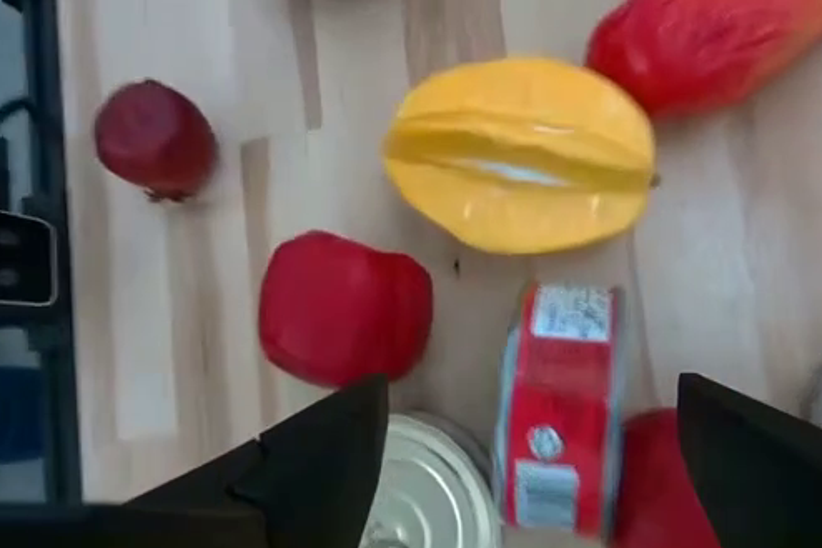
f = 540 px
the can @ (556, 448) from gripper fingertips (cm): 4.4
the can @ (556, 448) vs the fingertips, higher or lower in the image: lower
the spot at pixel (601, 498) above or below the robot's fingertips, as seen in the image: below
